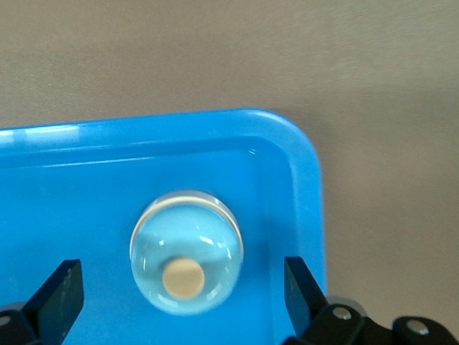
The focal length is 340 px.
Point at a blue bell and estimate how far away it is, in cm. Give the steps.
Position in the image: (186, 254)
Opposite edges: (176, 192), (196, 314)
Size in pixels = sqrt((196 - 176)^2 + (314 - 192)^2) = 124 px
True size: about 6.3 cm
Distance from the camera = focal length * true size / size in pixels = 340 * 6.3 / 124 = 17.3 cm
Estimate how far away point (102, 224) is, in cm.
20.3
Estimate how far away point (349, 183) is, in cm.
20.0
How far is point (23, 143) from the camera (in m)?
0.17
